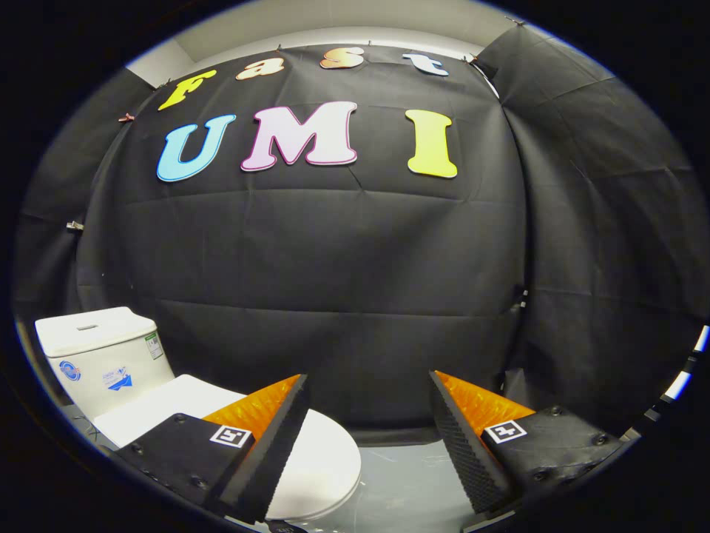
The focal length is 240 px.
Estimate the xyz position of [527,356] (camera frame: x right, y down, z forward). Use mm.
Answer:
(563, 334, 594)

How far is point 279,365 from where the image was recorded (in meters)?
0.643

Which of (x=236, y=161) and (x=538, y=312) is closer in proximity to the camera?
(x=538, y=312)

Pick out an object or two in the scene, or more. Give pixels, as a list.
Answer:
- white tank (100,355)

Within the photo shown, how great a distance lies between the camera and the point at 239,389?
2.086 feet

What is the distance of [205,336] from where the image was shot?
630 millimetres

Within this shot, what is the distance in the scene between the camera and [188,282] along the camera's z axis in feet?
2.073

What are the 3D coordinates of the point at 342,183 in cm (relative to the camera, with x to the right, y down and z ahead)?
(-4.0, -27.4, 66.5)

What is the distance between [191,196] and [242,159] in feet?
0.710

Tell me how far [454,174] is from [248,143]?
2.241 feet

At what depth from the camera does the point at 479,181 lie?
26.50 inches

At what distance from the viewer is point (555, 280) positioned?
0.534 m

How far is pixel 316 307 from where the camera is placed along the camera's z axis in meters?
0.654

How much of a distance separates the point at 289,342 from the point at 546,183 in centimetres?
98.4

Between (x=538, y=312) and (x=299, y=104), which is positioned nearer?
(x=538, y=312)

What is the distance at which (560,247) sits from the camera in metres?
0.520

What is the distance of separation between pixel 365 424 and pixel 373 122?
3.771 ft
